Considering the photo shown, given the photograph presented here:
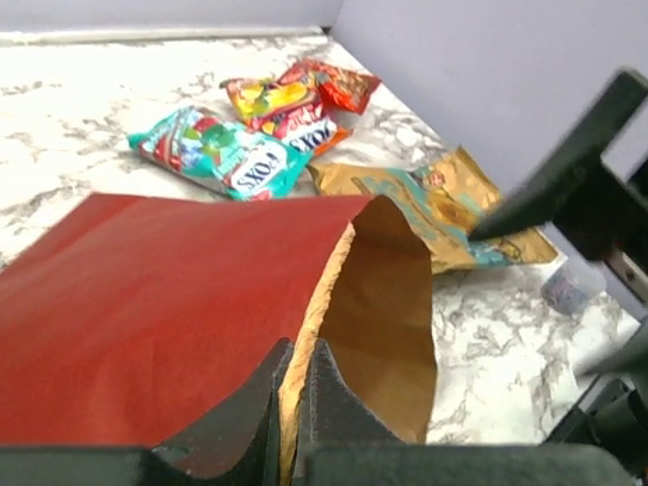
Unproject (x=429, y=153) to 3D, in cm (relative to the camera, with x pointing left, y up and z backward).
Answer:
(-16.4, 13.8, -86.3)

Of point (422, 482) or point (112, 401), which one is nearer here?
point (422, 482)

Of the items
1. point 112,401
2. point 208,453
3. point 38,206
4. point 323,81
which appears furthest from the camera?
point 323,81

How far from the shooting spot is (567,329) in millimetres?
690

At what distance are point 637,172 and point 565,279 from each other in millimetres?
425

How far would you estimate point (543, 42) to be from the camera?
805 millimetres

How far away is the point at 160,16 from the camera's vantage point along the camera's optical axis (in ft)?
2.63

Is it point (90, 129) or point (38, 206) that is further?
point (90, 129)

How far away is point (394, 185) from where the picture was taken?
0.69 m

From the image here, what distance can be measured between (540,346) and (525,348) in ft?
0.09

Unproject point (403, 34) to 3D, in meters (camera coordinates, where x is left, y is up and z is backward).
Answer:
(-0.135, 0.355, -0.961)

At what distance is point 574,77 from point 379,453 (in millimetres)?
867

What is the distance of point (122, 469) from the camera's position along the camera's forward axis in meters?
0.03

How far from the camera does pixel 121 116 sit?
0.64 m

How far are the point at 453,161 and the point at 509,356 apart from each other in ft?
0.97

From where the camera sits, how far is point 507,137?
34.52 inches

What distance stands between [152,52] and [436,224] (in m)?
0.44

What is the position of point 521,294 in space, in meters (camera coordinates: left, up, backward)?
(-0.254, -0.067, -0.703)

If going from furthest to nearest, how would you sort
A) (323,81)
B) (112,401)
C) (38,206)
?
(323,81), (38,206), (112,401)

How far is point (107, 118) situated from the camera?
62.5cm

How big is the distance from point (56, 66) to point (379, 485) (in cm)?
73.1

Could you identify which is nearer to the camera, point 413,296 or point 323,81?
point 413,296

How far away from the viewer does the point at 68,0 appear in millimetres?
698
